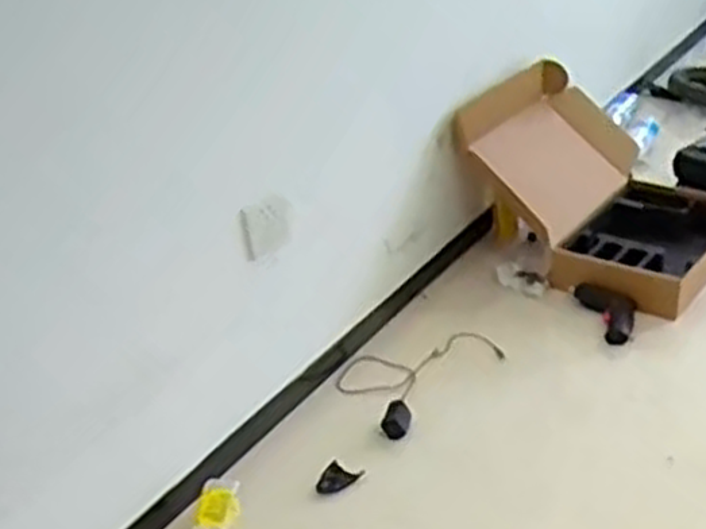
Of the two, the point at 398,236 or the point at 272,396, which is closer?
the point at 272,396

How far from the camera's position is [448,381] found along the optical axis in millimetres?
1687

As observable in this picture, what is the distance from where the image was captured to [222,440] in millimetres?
1489

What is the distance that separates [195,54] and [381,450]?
2.132 feet

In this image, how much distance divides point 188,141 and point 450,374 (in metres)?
0.649

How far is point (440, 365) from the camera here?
1.725m

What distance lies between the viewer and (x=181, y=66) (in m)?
1.182

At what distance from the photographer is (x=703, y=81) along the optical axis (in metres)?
2.707

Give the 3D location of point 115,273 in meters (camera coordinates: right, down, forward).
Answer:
(-0.296, 0.013, 1.272)

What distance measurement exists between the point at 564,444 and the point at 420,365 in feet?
1.063

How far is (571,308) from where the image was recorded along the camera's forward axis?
6.110 ft

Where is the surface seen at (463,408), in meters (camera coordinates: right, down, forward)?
(0.181, 0.235, 1.611)

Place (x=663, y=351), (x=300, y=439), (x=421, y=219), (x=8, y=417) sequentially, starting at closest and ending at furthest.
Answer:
(x=8, y=417)
(x=300, y=439)
(x=663, y=351)
(x=421, y=219)

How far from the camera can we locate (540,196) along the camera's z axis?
195.6 centimetres

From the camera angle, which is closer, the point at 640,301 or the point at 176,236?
the point at 176,236

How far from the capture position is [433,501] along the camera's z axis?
1.423 meters

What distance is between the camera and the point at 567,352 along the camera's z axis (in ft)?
5.661

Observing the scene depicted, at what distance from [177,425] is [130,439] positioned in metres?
0.097

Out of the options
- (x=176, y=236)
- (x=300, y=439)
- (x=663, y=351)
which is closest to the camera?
(x=176, y=236)

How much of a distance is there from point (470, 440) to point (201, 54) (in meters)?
0.699

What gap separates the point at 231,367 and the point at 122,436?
0.249m

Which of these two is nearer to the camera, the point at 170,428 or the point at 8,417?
the point at 8,417

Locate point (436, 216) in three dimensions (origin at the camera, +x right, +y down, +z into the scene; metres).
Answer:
(0.164, -0.092, 1.965)
